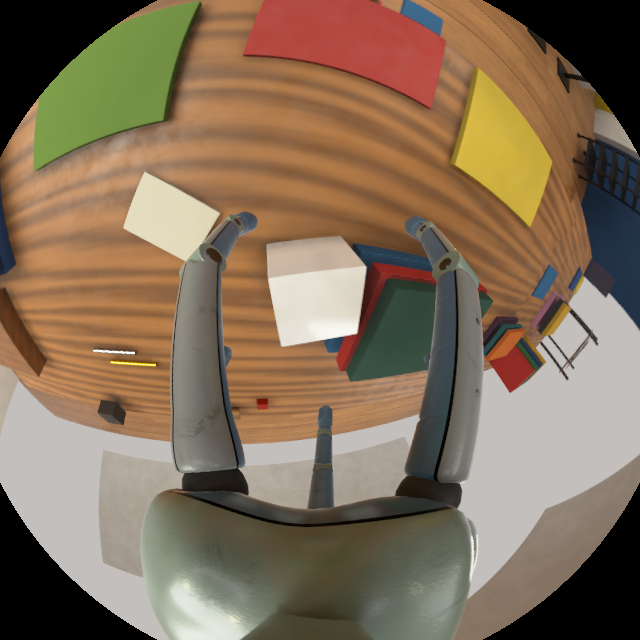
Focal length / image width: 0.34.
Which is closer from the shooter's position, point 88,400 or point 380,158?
point 380,158

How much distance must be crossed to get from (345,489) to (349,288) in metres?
6.03

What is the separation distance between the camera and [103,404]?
1.278ft

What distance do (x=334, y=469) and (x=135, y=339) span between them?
5.93 m

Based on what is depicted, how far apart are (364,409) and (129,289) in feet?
10.52

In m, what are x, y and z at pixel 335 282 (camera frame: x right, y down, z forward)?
(0.017, -0.042, 0.240)

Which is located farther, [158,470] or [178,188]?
[158,470]

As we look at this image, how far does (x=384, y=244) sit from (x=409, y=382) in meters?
0.58

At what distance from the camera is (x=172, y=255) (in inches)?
10.15

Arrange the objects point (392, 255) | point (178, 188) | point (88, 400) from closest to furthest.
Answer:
point (178, 188) → point (392, 255) → point (88, 400)

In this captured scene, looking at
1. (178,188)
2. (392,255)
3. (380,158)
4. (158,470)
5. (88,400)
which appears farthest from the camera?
(158,470)

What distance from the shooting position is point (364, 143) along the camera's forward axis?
0.21 metres

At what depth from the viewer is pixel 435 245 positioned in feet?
0.26

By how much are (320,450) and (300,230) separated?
0.27 metres

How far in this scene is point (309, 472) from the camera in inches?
180.33

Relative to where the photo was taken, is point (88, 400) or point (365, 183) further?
point (88, 400)

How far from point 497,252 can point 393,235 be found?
0.33 m

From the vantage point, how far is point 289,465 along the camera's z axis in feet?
15.20

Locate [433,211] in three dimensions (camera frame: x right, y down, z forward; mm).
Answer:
(194, -185, 302)

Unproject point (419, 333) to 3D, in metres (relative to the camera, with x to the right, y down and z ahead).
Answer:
(0.162, 0.022, 0.326)

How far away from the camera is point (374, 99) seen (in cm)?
17.0

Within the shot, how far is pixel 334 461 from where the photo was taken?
4925 mm

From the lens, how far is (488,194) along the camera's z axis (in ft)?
0.94
